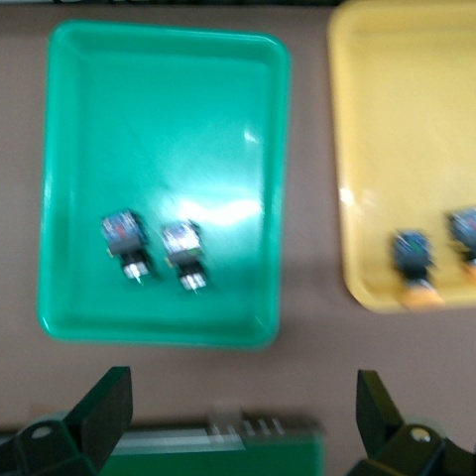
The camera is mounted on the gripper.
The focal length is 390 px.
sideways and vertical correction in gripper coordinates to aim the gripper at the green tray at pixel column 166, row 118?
Left 10.7 cm, up 16.4 cm
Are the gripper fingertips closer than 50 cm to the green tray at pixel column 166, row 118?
Yes
